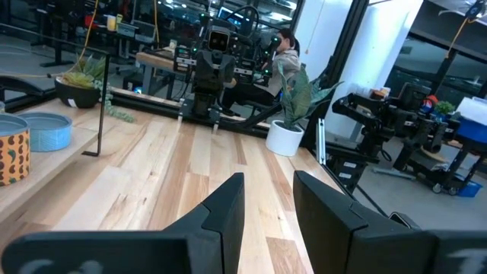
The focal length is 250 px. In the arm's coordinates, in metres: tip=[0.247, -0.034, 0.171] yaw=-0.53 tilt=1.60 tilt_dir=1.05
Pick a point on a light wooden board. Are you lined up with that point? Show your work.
Light wooden board: at (129, 189)
Spot straight below the gripper: below the image
Error right in the image ≈ -0.145 m
Error up in the image ≈ 0.237 m
Image right, in the arm's axes = (cos(yaw), sin(yaw)) = (cos(-0.53), sin(-0.53)) = (0.863, -0.506)
Image up, in the arm's axes = (-sin(yaw), cos(yaw)) = (0.506, 0.863)
Move = error right × image right + error up × image up = -0.145 × (0.863, -0.506) + 0.237 × (0.506, 0.863) = (-0.005, 0.278) m
Target = tip + move = (0.247, -0.034) + (-0.005, 0.278) = (0.242, 0.244) m
Length of the move = √((-0.005)² + 0.278²) = 0.278 m
Lined up (within 0.02 m)? 0.278 ≥ 0.02, so no
